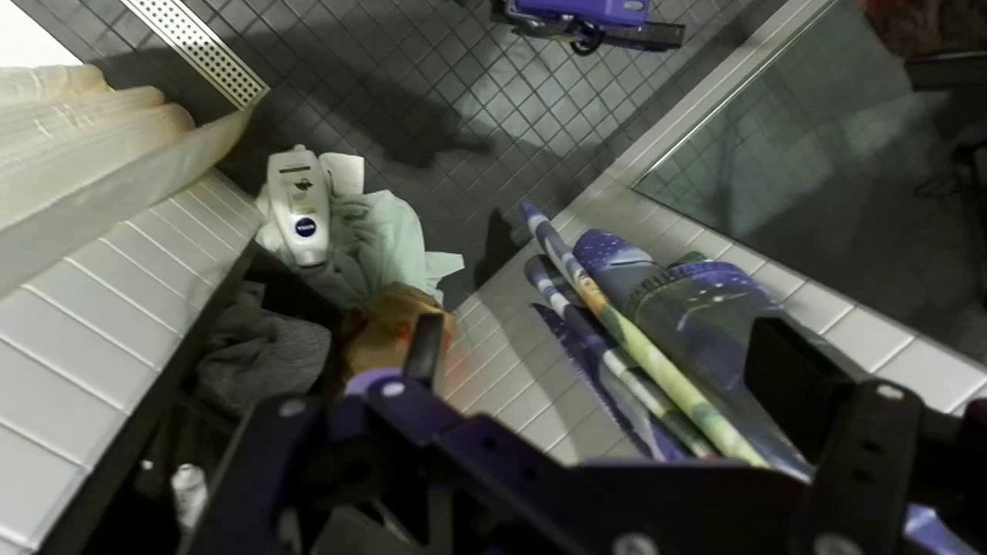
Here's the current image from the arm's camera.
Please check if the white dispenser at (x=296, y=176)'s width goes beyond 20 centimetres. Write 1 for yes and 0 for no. 0
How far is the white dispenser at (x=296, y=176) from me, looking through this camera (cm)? 109.0 centimetres
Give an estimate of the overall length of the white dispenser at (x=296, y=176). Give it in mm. 230 millimetres
